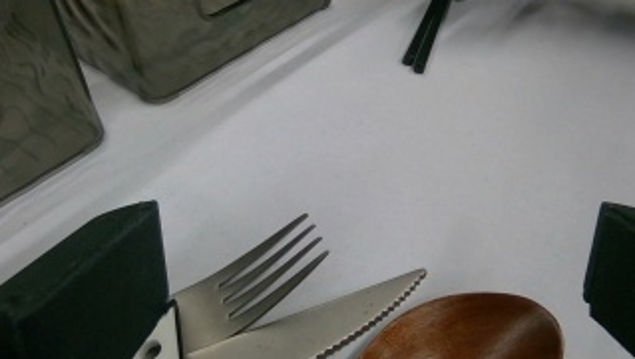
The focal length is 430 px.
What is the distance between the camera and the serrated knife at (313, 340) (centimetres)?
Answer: approx. 13.9 cm
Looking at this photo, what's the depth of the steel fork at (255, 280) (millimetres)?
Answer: approx. 153 mm
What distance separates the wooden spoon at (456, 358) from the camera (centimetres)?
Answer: approx. 13.0 cm
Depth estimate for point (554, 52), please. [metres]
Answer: approx. 0.277 m
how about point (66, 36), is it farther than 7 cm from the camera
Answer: yes
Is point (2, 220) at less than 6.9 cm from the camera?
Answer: no
